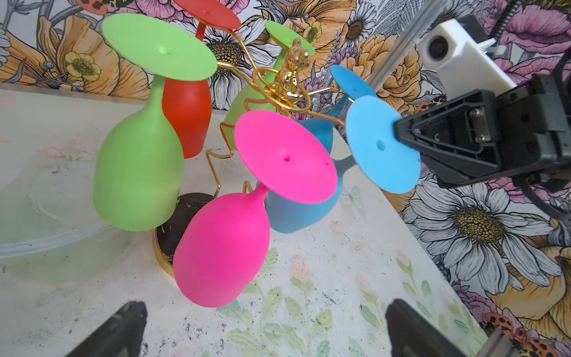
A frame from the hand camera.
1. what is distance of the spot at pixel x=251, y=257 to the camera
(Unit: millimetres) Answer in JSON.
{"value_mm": 213}
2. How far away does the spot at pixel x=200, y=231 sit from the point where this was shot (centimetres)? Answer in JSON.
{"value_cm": 21.0}
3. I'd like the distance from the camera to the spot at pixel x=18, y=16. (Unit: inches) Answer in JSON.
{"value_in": 15.2}
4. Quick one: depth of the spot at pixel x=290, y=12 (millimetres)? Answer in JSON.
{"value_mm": 610}
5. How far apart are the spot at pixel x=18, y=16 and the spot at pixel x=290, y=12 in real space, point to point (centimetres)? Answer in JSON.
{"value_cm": 52.4}
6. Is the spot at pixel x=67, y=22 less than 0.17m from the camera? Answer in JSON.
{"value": false}
